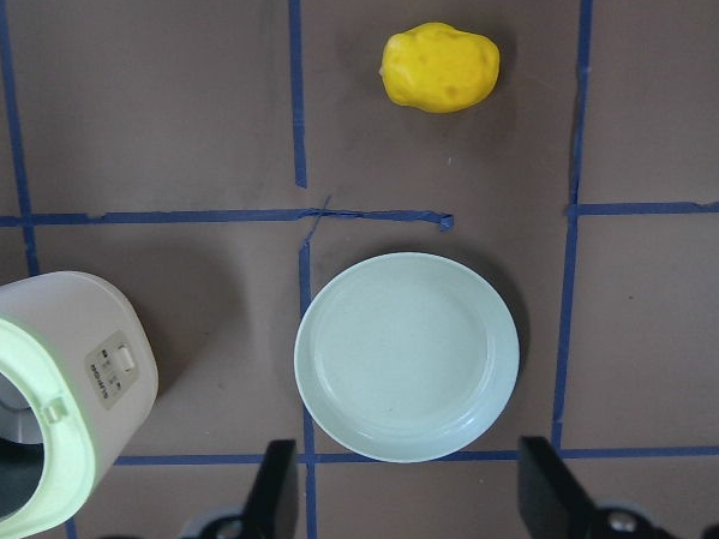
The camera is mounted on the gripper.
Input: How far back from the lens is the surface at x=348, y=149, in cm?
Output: 47.4 cm
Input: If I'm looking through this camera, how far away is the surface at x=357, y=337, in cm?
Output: 50.5 cm
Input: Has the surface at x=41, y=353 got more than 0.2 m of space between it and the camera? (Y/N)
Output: Y
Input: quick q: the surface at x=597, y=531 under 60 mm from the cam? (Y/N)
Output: N
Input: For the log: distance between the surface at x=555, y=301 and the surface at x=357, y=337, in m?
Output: 0.183 m
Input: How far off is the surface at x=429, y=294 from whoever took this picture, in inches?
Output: 19.4 in
